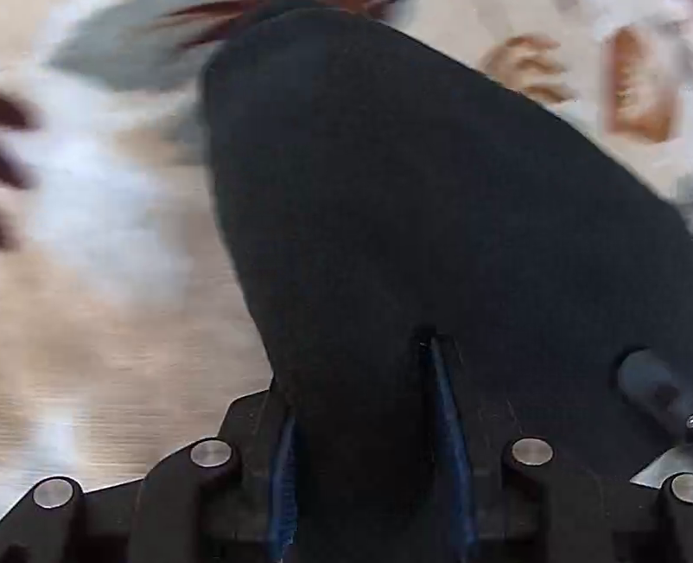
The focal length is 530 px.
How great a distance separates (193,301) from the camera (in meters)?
0.152

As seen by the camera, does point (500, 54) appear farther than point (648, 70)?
No

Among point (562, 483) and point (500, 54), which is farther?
point (500, 54)

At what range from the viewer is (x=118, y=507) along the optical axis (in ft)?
0.235

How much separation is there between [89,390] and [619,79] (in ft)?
1.262

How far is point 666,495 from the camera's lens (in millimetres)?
64

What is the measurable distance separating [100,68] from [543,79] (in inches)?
9.39

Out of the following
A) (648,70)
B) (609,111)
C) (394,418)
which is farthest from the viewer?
(648,70)

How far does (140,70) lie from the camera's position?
0.148m

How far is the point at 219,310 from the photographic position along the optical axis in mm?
156

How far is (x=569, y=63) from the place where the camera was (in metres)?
0.296

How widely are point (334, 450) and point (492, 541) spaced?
0.040 metres

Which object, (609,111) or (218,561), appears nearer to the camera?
(218,561)

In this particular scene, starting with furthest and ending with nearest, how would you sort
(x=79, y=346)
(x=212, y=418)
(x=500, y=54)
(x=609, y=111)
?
(x=609, y=111)
(x=500, y=54)
(x=212, y=418)
(x=79, y=346)

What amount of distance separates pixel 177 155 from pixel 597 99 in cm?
28.2

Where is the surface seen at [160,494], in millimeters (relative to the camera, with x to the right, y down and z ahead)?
(-26, 31, 69)

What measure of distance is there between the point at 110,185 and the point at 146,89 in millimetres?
34

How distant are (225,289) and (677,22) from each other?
597mm

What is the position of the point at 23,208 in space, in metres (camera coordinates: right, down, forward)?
(-0.087, -0.017, 0.124)

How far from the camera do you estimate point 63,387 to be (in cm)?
12.6

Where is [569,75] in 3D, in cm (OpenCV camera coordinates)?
(14.0, -12.6, 29.4)

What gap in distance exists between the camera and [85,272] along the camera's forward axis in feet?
0.437

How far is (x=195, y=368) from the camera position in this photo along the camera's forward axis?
0.150 meters
